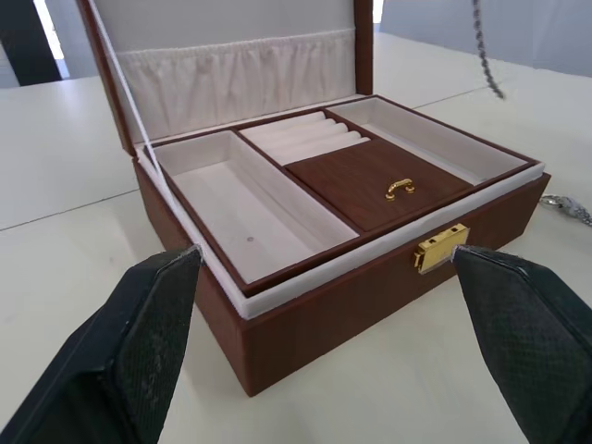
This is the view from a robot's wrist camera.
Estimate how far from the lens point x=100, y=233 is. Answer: It's 27.0 cm away.
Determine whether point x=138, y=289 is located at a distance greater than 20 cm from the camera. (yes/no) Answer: No
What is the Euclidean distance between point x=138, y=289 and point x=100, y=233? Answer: I get 23.3 cm.
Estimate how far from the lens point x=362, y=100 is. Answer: About 33.6 cm.
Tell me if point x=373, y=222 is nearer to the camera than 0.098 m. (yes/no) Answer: No
